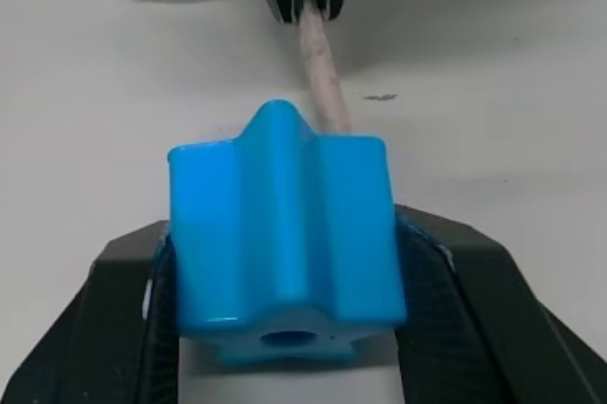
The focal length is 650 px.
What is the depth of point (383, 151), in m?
0.09
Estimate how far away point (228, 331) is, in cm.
8.1
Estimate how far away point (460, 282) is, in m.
0.07
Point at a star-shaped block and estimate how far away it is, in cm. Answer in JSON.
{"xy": [286, 235], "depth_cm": 7.7}
